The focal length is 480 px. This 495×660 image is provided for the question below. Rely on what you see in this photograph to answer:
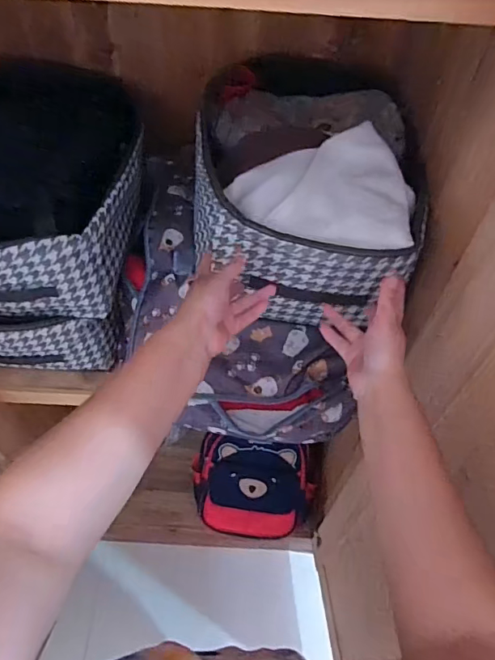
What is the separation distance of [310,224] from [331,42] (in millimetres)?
415

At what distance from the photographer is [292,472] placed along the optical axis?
4.092ft

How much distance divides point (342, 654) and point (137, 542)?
612 millimetres

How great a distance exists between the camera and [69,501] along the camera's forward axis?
369 mm

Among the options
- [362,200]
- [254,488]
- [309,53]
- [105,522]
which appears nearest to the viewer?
[105,522]

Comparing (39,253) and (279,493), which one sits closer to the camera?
(39,253)

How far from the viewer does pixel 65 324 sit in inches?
28.44

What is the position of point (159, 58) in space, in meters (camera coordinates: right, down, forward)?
(-0.158, -0.489, 0.869)

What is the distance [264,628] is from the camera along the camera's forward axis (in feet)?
4.301

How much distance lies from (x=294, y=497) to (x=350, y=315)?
0.749 meters

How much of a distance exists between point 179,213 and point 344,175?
0.996ft

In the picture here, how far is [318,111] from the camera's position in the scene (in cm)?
79.6

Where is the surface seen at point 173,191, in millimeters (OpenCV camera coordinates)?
(-128, -239, 833)

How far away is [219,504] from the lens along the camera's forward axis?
124.4 cm

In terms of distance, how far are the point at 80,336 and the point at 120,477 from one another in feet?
1.267

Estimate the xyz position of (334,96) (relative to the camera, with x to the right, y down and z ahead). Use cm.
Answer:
(14.8, -39.6, 81.9)

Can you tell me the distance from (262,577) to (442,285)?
111.1 cm

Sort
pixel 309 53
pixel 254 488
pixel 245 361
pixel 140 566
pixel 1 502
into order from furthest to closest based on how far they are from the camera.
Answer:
pixel 140 566
pixel 254 488
pixel 309 53
pixel 245 361
pixel 1 502

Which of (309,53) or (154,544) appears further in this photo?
(154,544)

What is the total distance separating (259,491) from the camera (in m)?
1.242

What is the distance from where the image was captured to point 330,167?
609mm

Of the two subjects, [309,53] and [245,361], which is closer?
[245,361]

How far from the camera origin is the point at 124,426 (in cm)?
41.5
